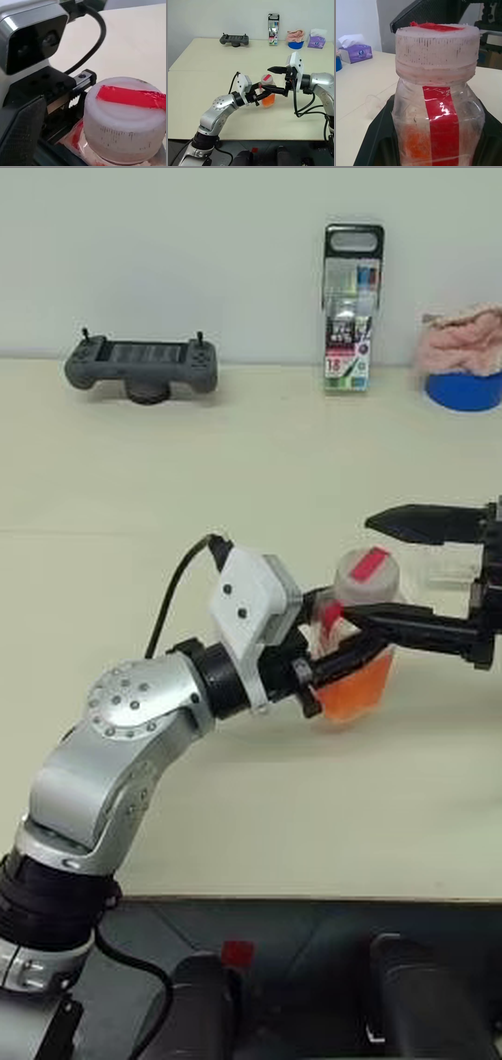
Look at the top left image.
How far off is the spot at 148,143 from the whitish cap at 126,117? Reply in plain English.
The estimated distance from the spot at 148,143 to the whitish cap at 126,117 is 1.4 centimetres.
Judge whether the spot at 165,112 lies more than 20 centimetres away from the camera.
No.
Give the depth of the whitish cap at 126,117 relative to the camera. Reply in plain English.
The range from the camera to the whitish cap at 126,117 is 9.3 centimetres.
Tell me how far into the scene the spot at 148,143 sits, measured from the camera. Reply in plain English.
The range from the camera to the spot at 148,143 is 9.2 centimetres.
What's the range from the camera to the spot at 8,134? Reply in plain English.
The depth of the spot at 8,134 is 6.8 centimetres.
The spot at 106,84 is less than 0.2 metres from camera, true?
Yes.
